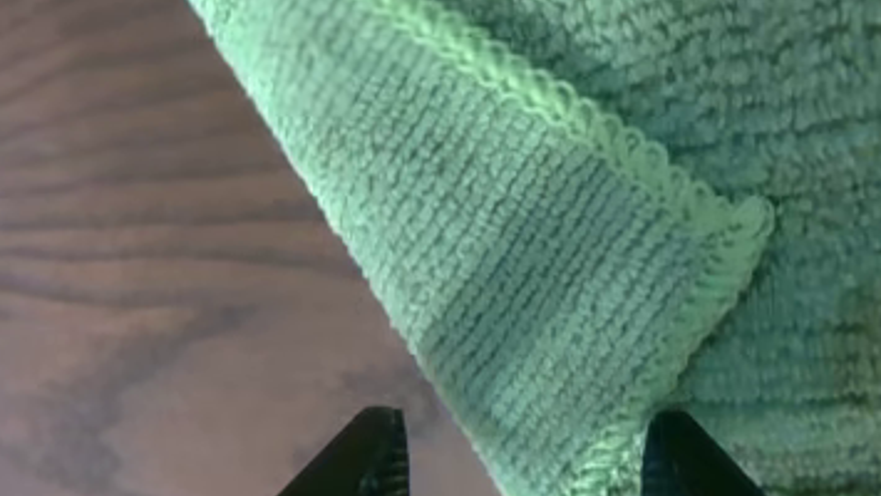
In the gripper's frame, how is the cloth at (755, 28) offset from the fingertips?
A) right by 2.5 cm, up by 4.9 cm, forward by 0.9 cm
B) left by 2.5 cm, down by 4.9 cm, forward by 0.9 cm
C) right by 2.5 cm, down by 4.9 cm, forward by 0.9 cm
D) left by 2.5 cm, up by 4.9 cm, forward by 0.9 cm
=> A)
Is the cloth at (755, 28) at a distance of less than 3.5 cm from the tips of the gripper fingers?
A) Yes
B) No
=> B)
